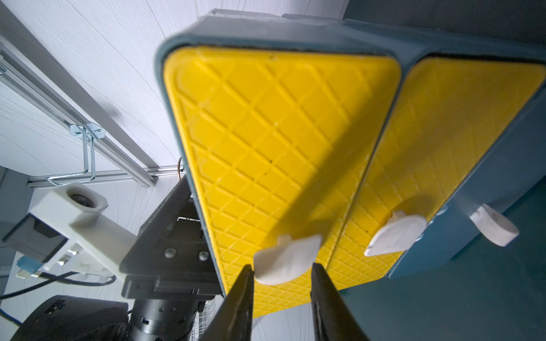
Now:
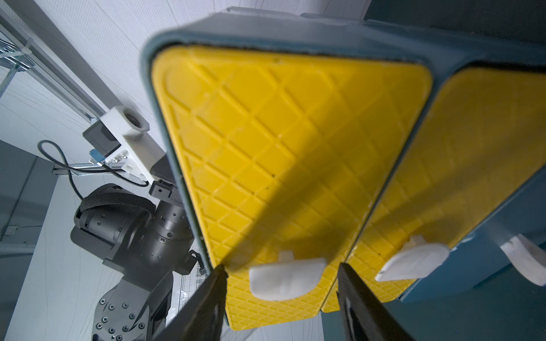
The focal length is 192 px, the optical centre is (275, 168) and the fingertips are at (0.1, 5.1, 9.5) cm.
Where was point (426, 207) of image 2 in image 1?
[405, 184]
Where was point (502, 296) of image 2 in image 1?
[475, 263]
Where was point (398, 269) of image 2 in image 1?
[383, 243]
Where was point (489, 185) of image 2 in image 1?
[454, 160]
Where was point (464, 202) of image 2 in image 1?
[436, 177]
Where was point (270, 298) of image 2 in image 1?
[272, 282]
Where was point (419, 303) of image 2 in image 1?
[404, 278]
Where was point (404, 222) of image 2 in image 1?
[386, 199]
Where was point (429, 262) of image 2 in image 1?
[410, 233]
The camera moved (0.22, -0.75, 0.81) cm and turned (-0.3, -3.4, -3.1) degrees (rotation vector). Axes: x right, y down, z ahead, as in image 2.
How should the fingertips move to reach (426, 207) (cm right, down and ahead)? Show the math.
In image 1: (405, 184)
Lens distortion: small, but non-square pixels can throw off triangulation
Depth by eye ≈ 8.8 cm
Right of the camera = (x − centre x) × depth ÷ focal length = (426 − 275) × 8.8 ÷ 192 = 6.9 cm
Down from the camera = (y − centre y) × depth ÷ focal length = (207 − 168) × 8.8 ÷ 192 = 1.8 cm
From the fingertips = (right, down, depth) − fingertips = (6.9, 1.8, 8.8) − (0.1, 5.1, 9.5) = (6.8, -3.3, -0.7) cm
Would closing now pinch that exact spot? no
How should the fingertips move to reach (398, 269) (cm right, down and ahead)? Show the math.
In image 1: (383, 243)
Lens distortion: small
Without the rotation = (383, 243) rotated by (0.3, 3.4, 3.1) degrees = (394, 251)
Disparity in y = 251 − 269 = -18 px
Pixels from centre = 251 − 168 = 83 px
Depth = (focal length × move down − pixels from centre × move ahead) ÷ disparity = (192 × (-0.75) − 83 × 0.81) ÷ (-18) = (-144 − 67.23) ÷ (-18) = -211.23 ÷ (-18) = 11.7 cm
Right of the camera ≈ 7.5 cm
Down from the camera ≈ 5.8 cm
From the fingertips = (right, down, depth) − fingertips = (7.5, 5.8, 11.7) − (0.1, 5.1, 9.5) = (7.4, 0.7, 2.2) cm
Would closing now pinch that exact spot? no
